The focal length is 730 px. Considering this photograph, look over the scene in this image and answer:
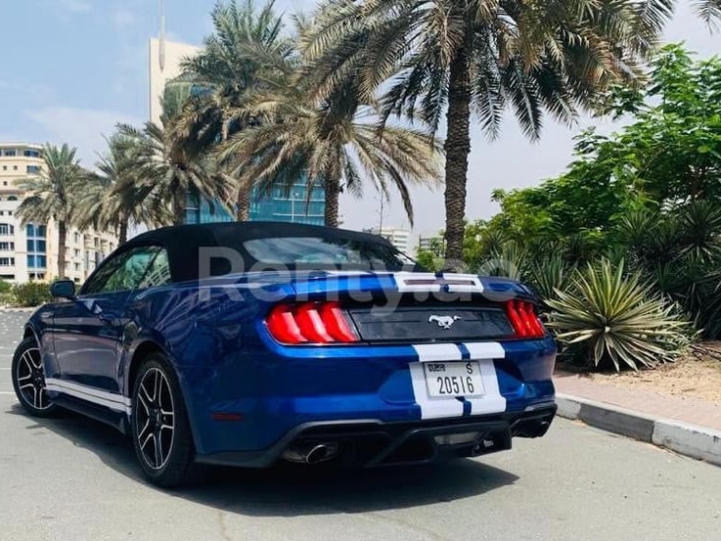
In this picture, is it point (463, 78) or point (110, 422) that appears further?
point (463, 78)

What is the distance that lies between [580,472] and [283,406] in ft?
7.57

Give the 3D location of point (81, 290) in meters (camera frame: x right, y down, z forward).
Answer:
(-2.17, 0.15, 5.72)

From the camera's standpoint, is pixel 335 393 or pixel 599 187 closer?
pixel 335 393

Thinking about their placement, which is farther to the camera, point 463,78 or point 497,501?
point 463,78

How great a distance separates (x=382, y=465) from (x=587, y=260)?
9.59 metres

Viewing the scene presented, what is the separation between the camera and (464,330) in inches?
152

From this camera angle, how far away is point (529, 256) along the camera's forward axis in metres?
11.5

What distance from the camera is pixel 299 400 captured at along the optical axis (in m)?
3.37

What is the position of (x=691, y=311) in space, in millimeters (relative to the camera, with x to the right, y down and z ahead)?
(4342, 540, 9630)

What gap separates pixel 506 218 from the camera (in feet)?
57.5

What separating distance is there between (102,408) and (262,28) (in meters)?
23.1

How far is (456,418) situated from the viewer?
3.64m

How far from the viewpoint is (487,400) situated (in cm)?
376

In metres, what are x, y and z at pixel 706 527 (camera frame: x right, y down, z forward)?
(1.75, 1.30, 3.71)

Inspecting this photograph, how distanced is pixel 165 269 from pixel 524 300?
7.18ft

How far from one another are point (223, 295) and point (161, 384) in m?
0.72

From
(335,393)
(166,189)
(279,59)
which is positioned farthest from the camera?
(166,189)

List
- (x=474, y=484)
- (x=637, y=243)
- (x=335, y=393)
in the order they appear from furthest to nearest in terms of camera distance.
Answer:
(x=637, y=243) → (x=474, y=484) → (x=335, y=393)

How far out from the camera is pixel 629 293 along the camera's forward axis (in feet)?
27.3

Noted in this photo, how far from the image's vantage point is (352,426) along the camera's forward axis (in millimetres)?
3406

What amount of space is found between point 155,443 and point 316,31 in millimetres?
10872

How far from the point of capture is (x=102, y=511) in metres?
3.74
